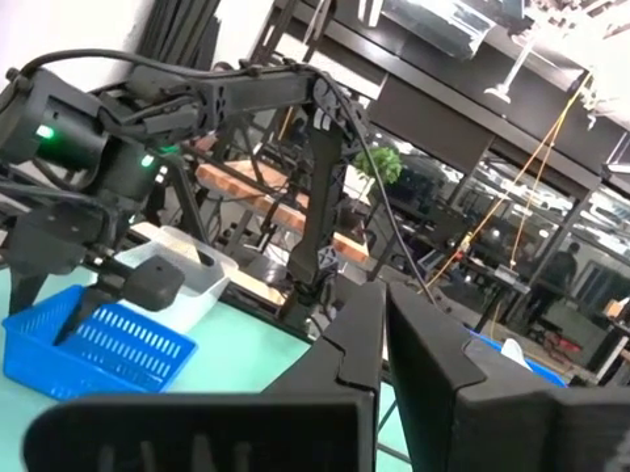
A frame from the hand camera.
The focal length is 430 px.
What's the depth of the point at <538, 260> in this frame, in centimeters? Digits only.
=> 393.9
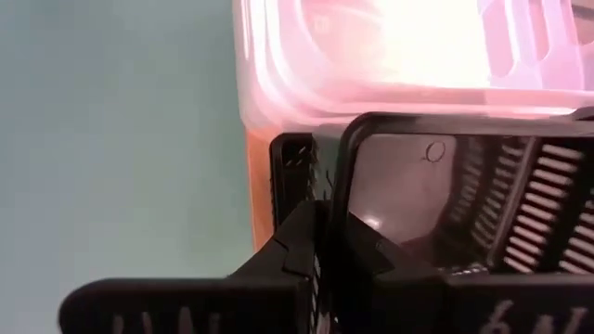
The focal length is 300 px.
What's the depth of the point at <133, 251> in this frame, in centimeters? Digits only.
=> 30.5
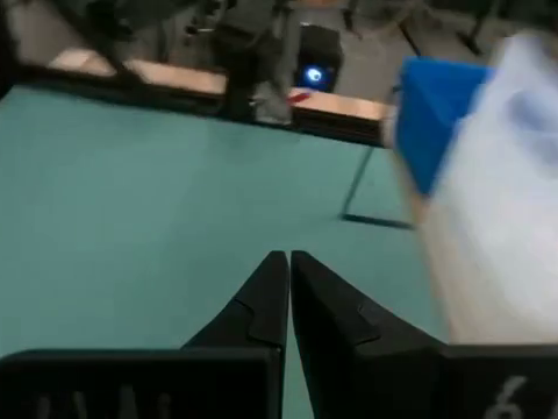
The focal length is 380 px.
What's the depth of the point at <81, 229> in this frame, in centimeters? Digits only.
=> 40.8
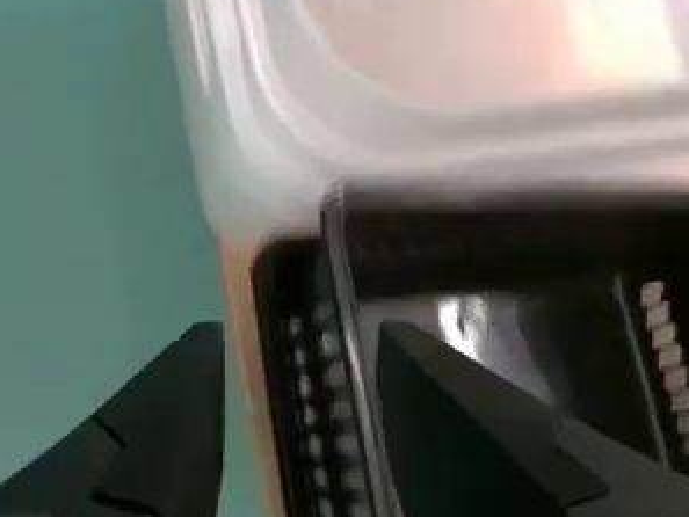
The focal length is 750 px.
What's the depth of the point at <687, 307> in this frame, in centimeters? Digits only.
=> 28.1
